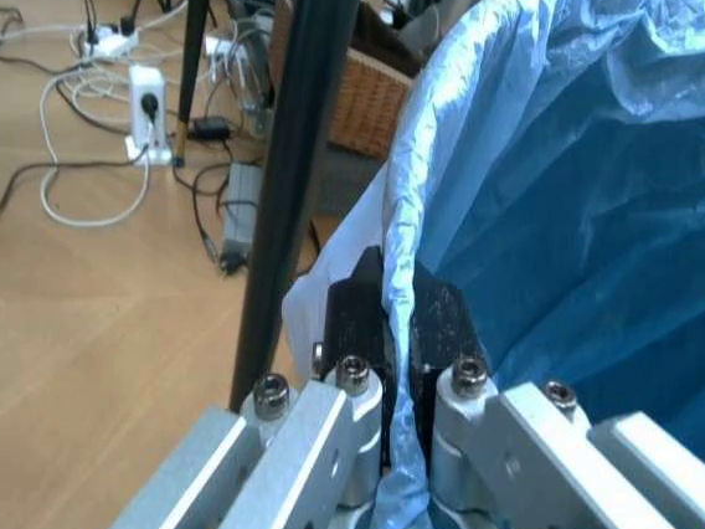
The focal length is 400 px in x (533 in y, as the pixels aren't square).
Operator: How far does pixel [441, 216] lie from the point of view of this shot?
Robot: 16.2 centimetres
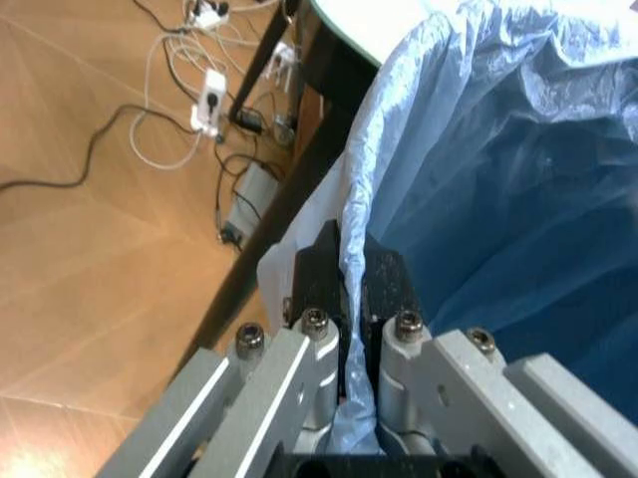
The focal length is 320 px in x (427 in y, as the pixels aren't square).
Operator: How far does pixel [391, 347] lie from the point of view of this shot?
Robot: 7.9 centimetres
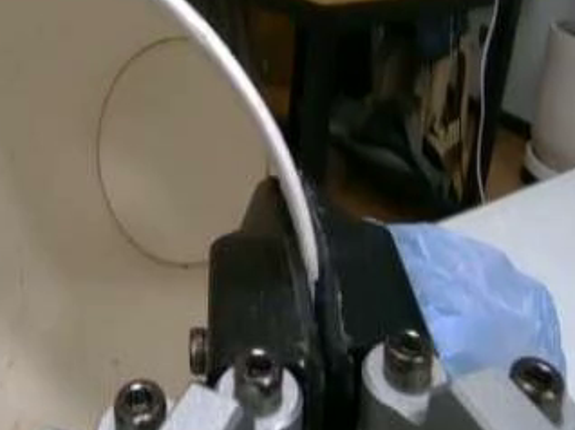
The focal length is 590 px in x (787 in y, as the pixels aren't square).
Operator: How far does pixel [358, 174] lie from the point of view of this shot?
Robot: 228.0 centimetres
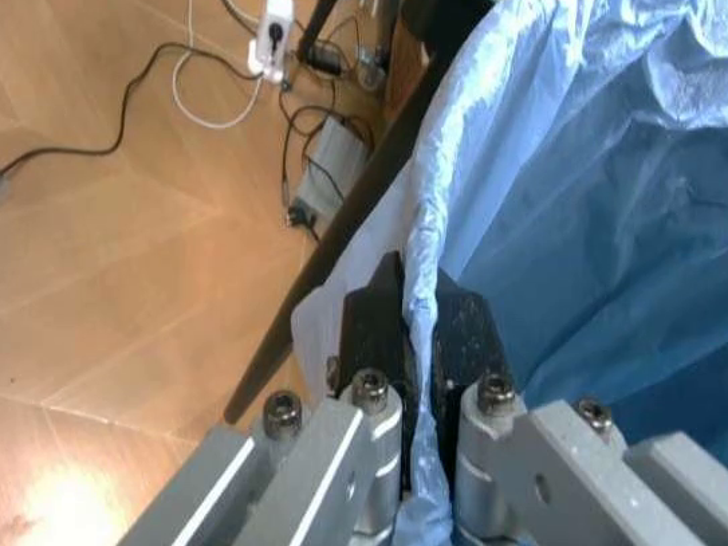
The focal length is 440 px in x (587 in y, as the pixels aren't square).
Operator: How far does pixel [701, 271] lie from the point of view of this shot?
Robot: 18.4 centimetres
